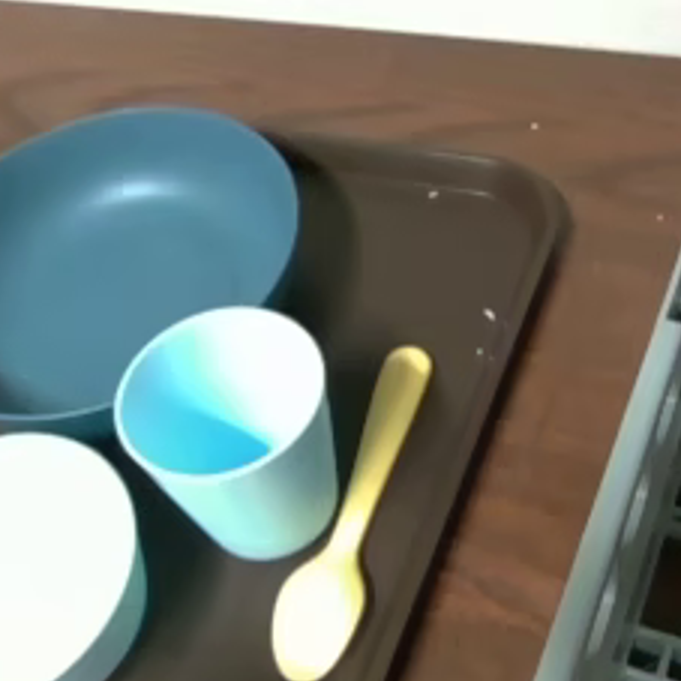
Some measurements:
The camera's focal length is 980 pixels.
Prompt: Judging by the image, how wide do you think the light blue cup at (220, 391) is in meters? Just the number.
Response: 0.096

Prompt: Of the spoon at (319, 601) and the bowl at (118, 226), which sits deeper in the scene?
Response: bowl

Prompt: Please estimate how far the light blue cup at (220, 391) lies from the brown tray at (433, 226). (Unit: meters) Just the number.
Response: 0.169

